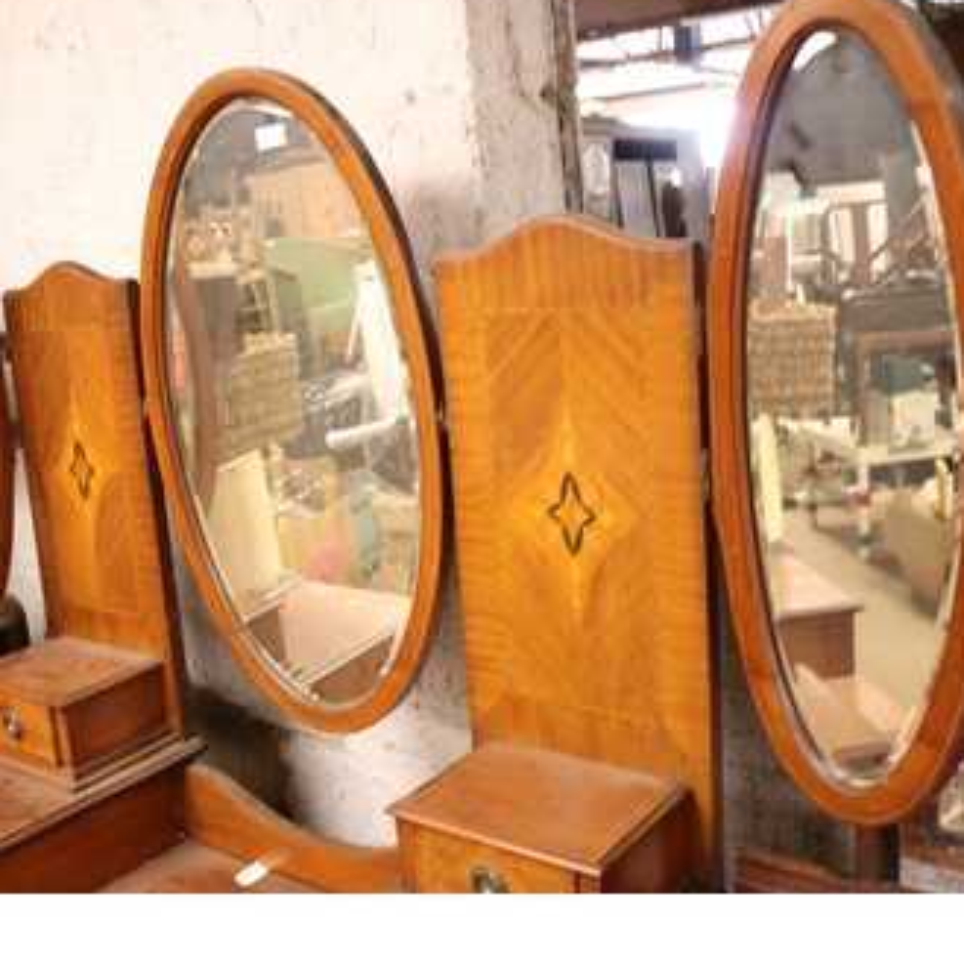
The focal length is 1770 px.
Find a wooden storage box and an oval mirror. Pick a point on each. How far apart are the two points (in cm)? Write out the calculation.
Wooden storage box: pixel (543, 827), depth ≈ 156.8 cm
Oval mirror: pixel (868, 405), depth ≈ 143.7 cm
Offset in the image plane ≈ 44.9 cm
Depth offset = 156.8 - 143.7 = 13.1 cm
Total distance = sqrt(offset in the image plane^2 + depth offset^2) = sqrt(44.9^2 + 13.1^2) = 46.8 cm
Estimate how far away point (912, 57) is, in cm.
130.4
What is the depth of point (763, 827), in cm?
173.7
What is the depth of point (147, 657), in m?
2.142
